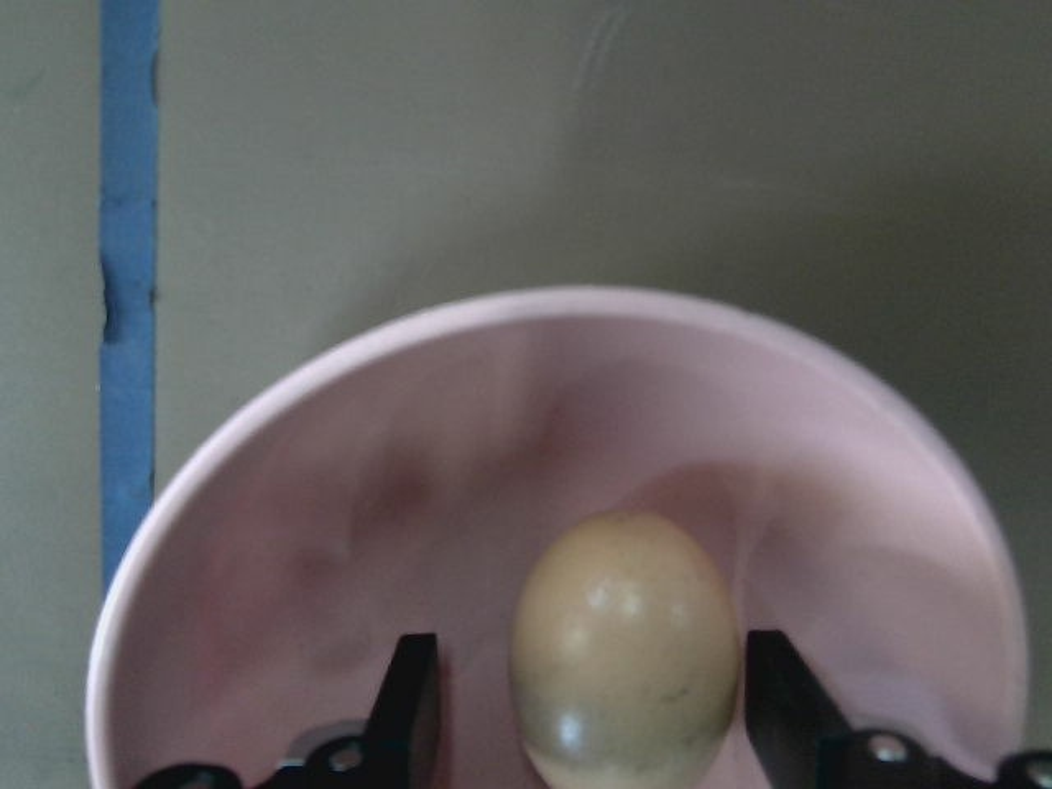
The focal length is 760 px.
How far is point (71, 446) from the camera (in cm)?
14.8
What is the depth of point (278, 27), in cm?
13.3
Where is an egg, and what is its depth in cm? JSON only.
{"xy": [627, 650], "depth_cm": 11.7}
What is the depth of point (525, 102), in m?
0.14
